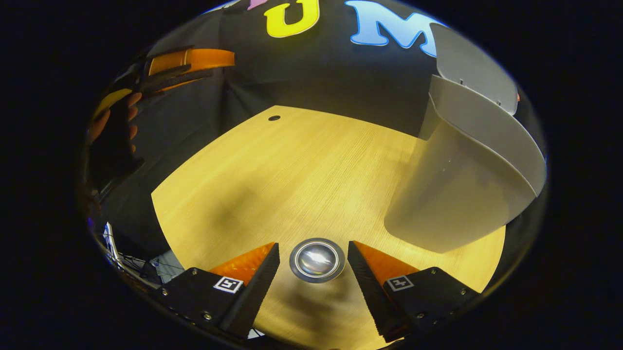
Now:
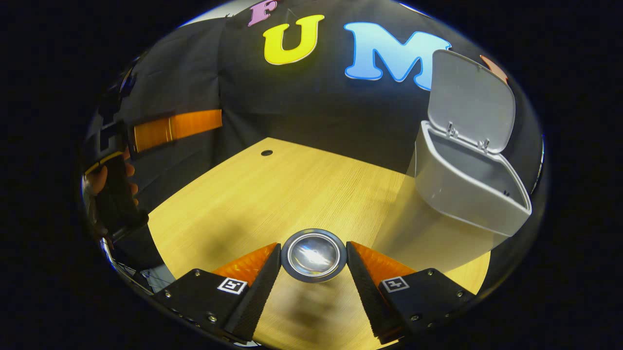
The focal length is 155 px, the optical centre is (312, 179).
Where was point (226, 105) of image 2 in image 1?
[230, 79]
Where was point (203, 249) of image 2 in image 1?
[208, 217]
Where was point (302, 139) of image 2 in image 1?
[310, 104]
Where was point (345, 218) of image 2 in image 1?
[358, 176]
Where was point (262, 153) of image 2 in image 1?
[269, 119]
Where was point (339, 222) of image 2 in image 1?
[352, 180]
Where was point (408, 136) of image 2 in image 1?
[419, 97]
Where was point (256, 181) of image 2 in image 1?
[264, 144]
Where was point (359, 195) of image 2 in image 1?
[371, 154]
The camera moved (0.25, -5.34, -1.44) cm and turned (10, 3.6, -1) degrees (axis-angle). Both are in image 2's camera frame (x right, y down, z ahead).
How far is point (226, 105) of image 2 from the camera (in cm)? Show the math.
In image 1: (230, 79)
Lens distortion: too large to triangulate
Estimated depth ≈ 71.5 cm
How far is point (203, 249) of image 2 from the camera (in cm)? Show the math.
In image 1: (208, 217)
Lens distortion: too large to triangulate
Estimated depth ≈ 27.6 cm
